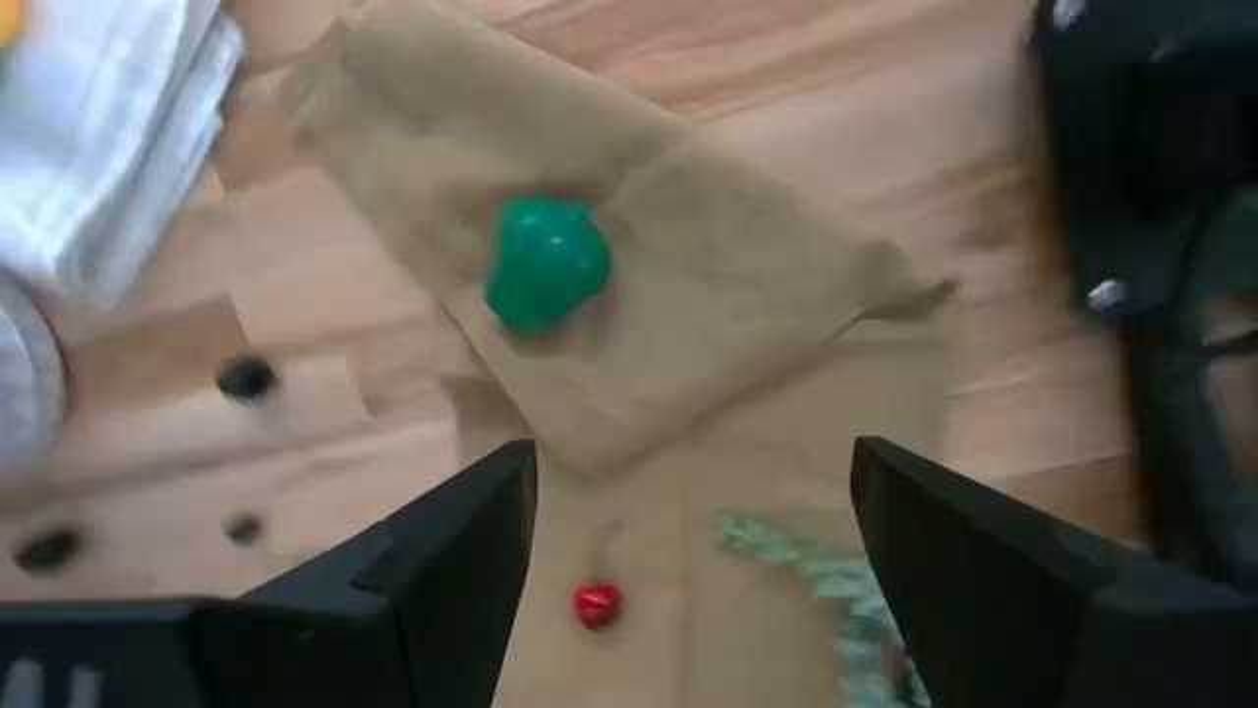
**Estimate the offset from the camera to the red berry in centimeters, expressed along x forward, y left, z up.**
(31.5, 2.3, -12.3)

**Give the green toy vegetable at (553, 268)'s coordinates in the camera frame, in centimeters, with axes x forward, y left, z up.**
(24.9, 3.5, 3.4)

